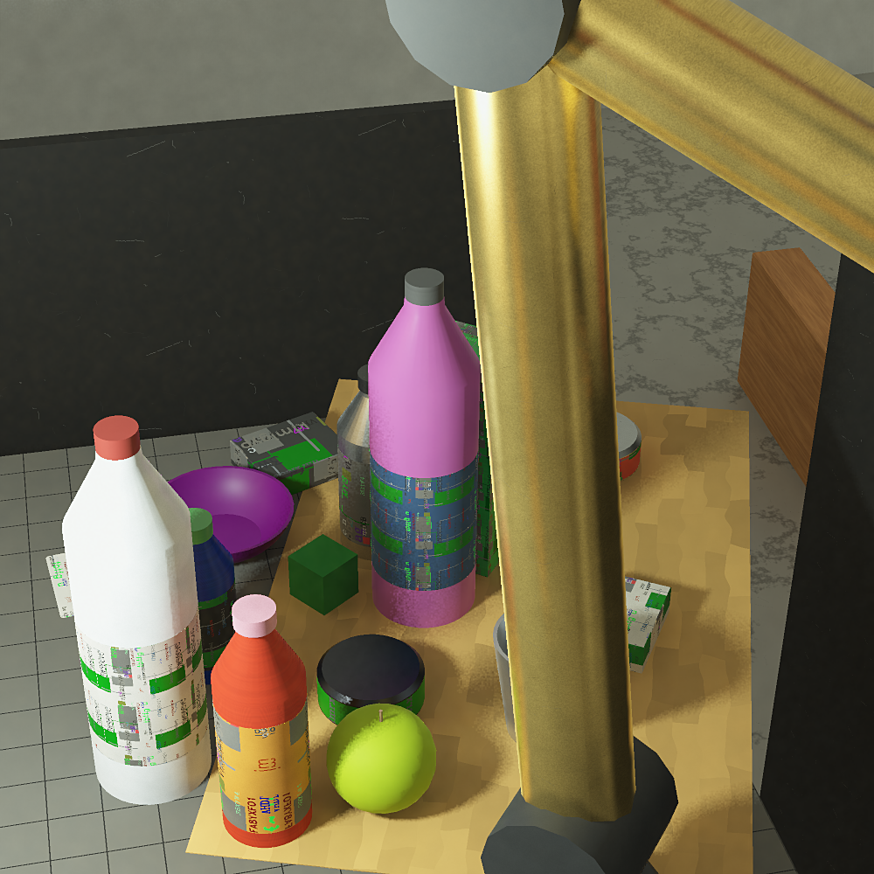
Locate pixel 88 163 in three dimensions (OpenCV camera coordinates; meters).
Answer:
(-0.341, -0.267, 1.807)

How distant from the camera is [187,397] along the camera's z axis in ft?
6.509

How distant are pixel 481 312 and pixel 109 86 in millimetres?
3134

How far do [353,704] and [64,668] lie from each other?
0.828 ft

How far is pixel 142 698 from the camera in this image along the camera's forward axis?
1315 mm

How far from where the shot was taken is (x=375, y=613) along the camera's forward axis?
1555 millimetres

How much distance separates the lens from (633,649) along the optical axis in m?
1.484

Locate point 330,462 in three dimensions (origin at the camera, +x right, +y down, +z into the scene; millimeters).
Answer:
(-98, 24, 1697)

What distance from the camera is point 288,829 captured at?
133.7 cm

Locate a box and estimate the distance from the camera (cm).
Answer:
(291, 452), 170.0 cm

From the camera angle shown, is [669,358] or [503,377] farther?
[669,358]

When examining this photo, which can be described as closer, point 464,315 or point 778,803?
point 464,315

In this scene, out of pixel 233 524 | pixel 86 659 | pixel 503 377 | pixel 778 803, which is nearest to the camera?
pixel 503 377

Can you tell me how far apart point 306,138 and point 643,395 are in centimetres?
162.7

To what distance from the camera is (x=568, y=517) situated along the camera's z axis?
104.6 centimetres

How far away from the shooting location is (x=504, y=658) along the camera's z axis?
137.2 centimetres

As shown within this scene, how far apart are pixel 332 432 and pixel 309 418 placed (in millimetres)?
32

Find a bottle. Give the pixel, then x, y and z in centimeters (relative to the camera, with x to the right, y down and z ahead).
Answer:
(424, 461), at (-1.0, 1.9, 144.2)

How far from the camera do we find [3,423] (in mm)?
1952
